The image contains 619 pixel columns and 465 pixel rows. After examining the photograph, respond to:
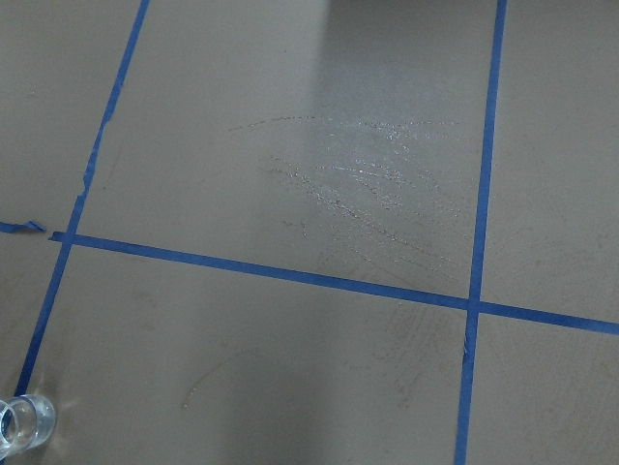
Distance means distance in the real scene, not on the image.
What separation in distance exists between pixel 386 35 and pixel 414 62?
45mm

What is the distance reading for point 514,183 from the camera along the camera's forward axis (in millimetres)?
444

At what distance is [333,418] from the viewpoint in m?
0.40

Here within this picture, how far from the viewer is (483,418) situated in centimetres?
39.2

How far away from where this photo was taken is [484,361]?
404 millimetres

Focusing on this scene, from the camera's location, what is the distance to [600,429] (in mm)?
386

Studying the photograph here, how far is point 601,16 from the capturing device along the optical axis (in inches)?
19.11

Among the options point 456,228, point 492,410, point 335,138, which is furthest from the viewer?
point 335,138

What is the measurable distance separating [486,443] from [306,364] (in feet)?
0.56

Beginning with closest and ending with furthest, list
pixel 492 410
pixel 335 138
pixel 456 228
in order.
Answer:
pixel 492 410 < pixel 456 228 < pixel 335 138

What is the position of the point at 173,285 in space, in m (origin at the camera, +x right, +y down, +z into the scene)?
(-0.132, 0.052, 0.432)

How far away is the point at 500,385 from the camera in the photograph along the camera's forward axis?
0.40 metres

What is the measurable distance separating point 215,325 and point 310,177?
172 mm

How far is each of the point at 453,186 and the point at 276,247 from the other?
0.19 metres

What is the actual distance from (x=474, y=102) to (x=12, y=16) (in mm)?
534

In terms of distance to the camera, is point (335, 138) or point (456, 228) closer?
point (456, 228)

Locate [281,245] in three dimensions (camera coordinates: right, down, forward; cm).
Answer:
(-2.8, 1.4, 43.7)

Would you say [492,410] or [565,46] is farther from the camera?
[565,46]

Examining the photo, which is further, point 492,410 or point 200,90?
point 200,90

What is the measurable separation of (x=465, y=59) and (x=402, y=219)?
0.19m

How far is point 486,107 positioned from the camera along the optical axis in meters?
0.47

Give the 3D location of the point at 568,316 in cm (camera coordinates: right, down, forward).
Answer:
(23.7, 7.8, 41.1)

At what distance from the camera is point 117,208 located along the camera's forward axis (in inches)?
17.86
